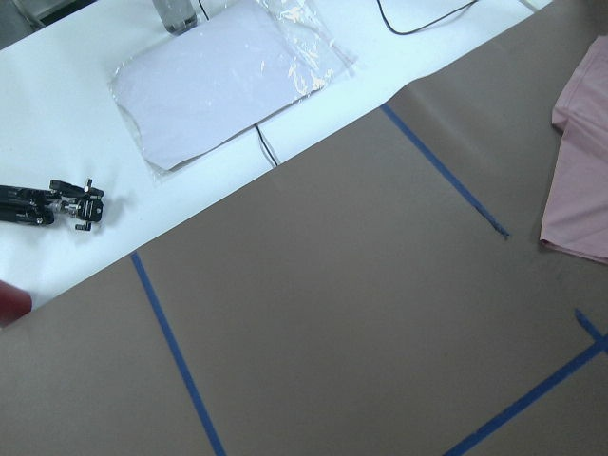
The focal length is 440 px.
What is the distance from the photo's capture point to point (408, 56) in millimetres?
811

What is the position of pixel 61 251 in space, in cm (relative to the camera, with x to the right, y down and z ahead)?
(-40.0, 3.4, 72.5)

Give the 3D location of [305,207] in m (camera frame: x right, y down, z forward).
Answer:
(0.001, -0.031, 0.587)

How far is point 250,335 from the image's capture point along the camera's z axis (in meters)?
0.525

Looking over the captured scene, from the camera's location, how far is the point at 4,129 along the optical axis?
85.6 centimetres

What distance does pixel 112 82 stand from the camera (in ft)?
2.860

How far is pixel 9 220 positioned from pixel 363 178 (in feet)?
1.953

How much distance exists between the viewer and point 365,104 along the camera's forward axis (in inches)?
30.58

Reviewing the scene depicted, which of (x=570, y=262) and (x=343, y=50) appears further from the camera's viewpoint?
(x=343, y=50)

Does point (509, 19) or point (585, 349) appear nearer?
point (585, 349)

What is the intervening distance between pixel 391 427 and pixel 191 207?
0.457 metres

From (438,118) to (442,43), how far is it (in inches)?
11.12

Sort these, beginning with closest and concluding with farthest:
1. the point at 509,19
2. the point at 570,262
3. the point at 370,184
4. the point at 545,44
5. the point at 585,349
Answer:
the point at 585,349 < the point at 570,262 < the point at 370,184 < the point at 545,44 < the point at 509,19

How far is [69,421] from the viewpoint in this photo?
51.0cm

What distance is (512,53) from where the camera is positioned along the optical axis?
64.7cm

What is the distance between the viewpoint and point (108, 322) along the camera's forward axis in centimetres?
55.6

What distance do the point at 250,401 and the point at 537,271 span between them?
359 mm

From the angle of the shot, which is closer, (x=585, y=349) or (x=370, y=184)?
(x=585, y=349)

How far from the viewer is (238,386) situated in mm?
502

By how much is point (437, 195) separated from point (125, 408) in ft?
1.494

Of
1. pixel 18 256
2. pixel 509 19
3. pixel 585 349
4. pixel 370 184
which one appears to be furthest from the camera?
pixel 509 19

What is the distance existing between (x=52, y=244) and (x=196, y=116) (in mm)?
329

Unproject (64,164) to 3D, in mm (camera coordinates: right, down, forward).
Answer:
(-436, -119, 801)
